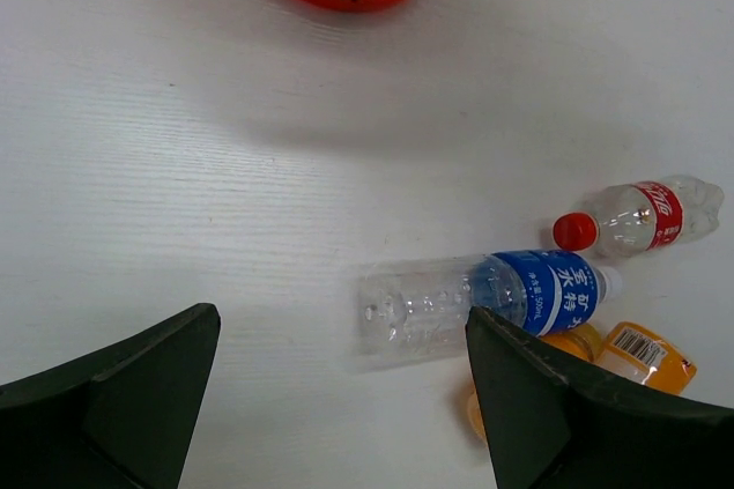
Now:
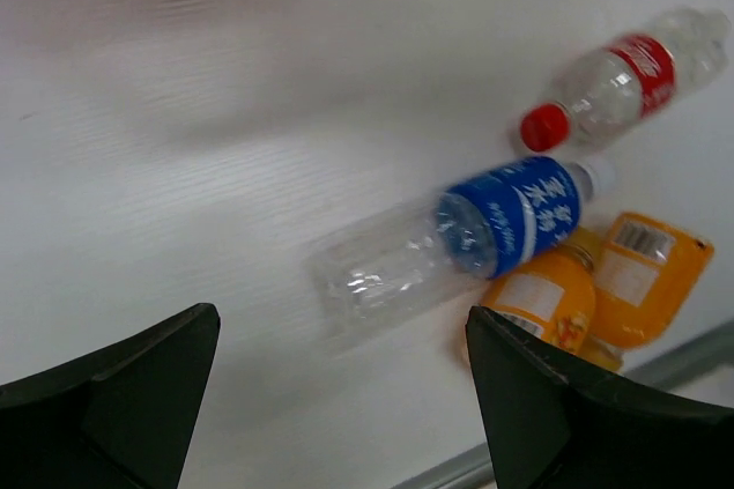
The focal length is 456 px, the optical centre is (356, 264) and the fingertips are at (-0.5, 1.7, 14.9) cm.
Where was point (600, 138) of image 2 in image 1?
[615, 255]
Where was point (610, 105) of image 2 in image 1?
[631, 228]
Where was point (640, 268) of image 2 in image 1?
[634, 370]
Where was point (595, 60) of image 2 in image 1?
[624, 190]
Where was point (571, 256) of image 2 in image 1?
[577, 344]
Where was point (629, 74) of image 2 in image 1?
[649, 208]
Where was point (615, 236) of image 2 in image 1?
[614, 339]
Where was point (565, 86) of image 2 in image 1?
[595, 205]
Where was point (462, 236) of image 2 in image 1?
[503, 292]
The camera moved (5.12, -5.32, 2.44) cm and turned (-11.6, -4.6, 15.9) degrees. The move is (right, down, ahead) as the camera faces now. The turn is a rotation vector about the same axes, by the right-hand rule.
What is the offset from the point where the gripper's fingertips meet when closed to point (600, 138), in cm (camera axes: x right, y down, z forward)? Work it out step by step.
Same point in image 1: (615, 255)
Lens distortion: small
Without the rotation = (615, 255) rotated by (11.6, 4.6, -15.9) degrees = (651, 75)
Disparity in y = 75 − 138 = -63 px
Pixels from centre = 75 − 264 = -189 px
Depth = (focal length × move down − pixels from centre × move ahead) / disparity = (456 × (-5.32) − (-189) × 2.44) / (-63) = (-2425.92 − (-461.16)) / (-63) = -1964.76 / (-63) = 31.2 cm
Right of the camera ≈ 16.9 cm
Down from the camera ≈ -8.8 cm
Offset = (right, down, depth) − fingertips = (16.9, -8.8, 31.2) − (-0.5, 1.7, 14.9) = (17.4, -10.5, 16.3) cm
Is that point where the fingertips would close? no
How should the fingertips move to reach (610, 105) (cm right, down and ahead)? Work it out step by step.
Same point in image 1: (631, 228)
Lens distortion: small
Without the rotation = (631, 228) rotated by (11.6, 4.6, -15.9) degrees = (664, 39)
Disparity in y = 39 − 105 = -66 px
Pixels from centre = 39 − 264 = -225 px
Depth = (focal length × move down − pixels from centre × move ahead) / disparity = (456 × (-5.32) − (-225) × 2.44) / (-66) = (-2425.92 − (-549)) / (-66) = -1876.92 / (-66) = 28.4 cm
Right of the camera ≈ 16.0 cm
Down from the camera ≈ -10.1 cm
Offset = (right, down, depth) − fingertips = (16.0, -10.1, 28.4) − (-0.5, 1.7, 14.9) = (16.5, -11.8, 13.5) cm
Is that point where the fingertips would close? no
